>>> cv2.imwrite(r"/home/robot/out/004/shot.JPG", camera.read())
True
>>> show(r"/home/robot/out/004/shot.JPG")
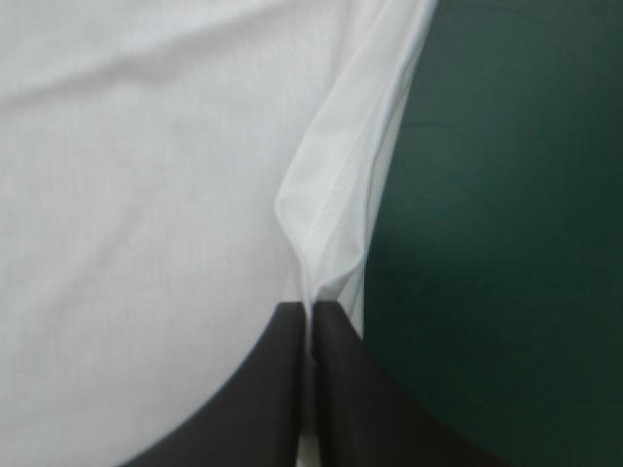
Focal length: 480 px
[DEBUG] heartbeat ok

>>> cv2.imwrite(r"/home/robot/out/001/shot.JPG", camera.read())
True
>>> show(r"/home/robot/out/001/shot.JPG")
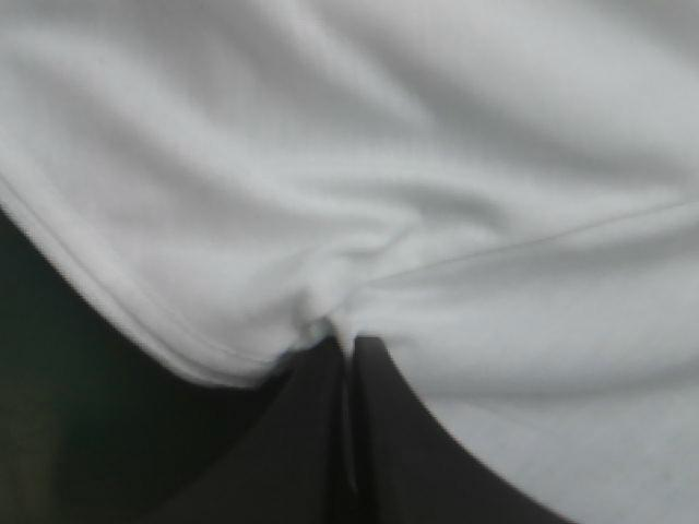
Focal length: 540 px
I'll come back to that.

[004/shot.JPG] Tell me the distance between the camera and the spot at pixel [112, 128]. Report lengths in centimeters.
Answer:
16.4 cm, roughly.
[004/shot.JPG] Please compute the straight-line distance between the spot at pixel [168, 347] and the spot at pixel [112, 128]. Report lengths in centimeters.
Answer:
Just about 7.8 cm.
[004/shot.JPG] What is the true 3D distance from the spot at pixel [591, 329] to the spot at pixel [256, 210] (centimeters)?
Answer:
They're about 11.9 cm apart.
